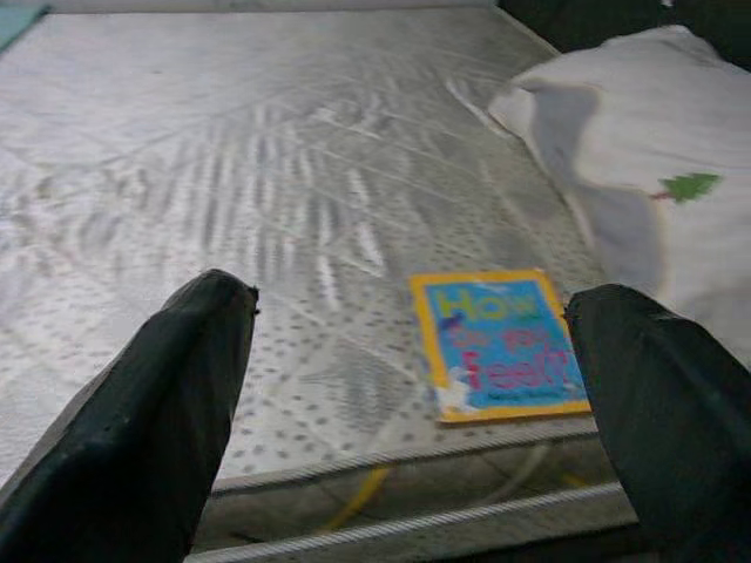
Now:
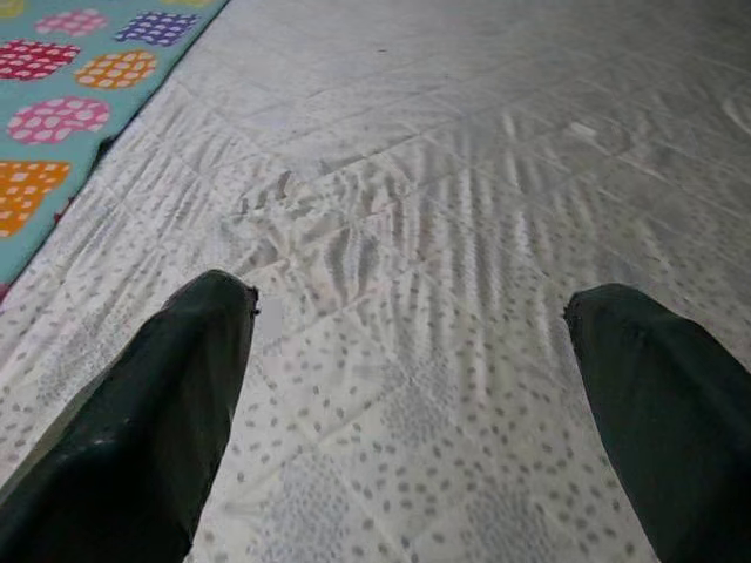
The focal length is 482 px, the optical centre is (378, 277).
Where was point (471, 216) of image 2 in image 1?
[209, 186]
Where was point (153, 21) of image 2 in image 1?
out of view
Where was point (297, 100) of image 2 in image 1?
[69, 120]
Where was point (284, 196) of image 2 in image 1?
[44, 196]
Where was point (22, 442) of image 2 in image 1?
out of view
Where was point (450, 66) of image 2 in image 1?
[219, 78]
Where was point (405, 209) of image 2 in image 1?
[153, 189]
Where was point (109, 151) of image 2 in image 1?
out of view
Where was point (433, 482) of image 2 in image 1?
hidden
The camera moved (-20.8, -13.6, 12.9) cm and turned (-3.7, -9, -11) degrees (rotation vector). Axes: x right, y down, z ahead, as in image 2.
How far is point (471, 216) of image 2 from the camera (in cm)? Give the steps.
Same point in image 1: (209, 186)
Lens distortion: small
Corrected for the turn = (209, 186) rotated by (3.7, 9, 11) degrees = (310, 135)
Parallax in x = 310 - 471 = -161 px
Pixels from centre = 310 - 378 = -68 px
Depth = (focal length * move right - pixels from centre * move ahead) / parallax = (482 * (-20.8) - (-68) * 12.9) / (-161) = (-10025.6 - (-877.2)) / (-161) = -9148.4 / (-161) = 56.8 cm
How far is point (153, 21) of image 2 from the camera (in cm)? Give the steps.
Same point in image 1: out of view, so can't triangulate
Depth ≈ 91.0 cm
